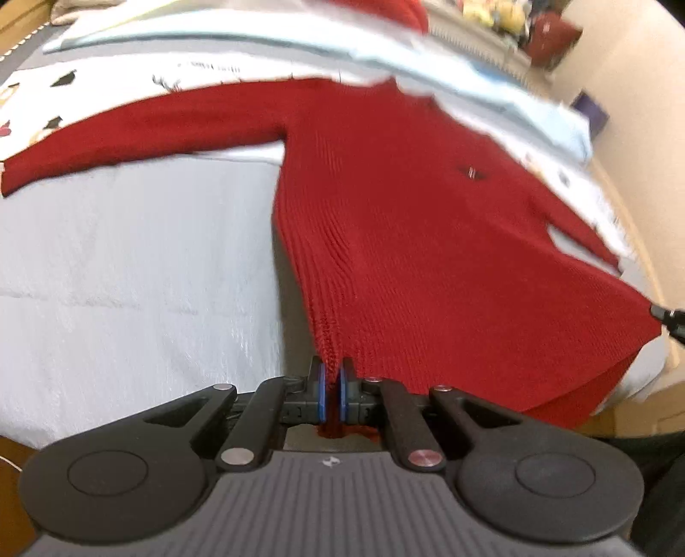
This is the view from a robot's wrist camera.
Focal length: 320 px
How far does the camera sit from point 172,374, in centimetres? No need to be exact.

23 centimetres

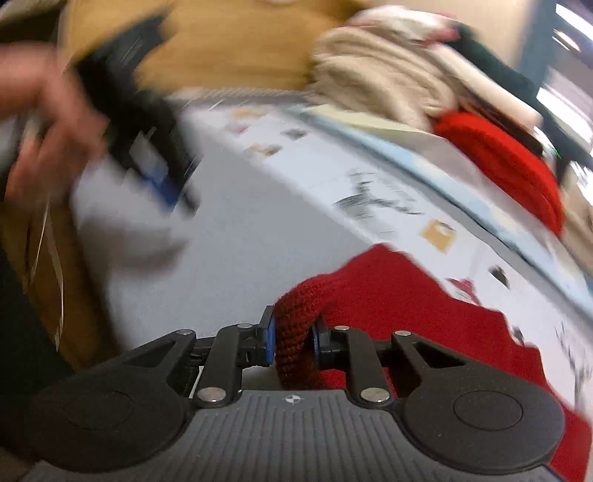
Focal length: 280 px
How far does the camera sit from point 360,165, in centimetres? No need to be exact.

64 centimetres

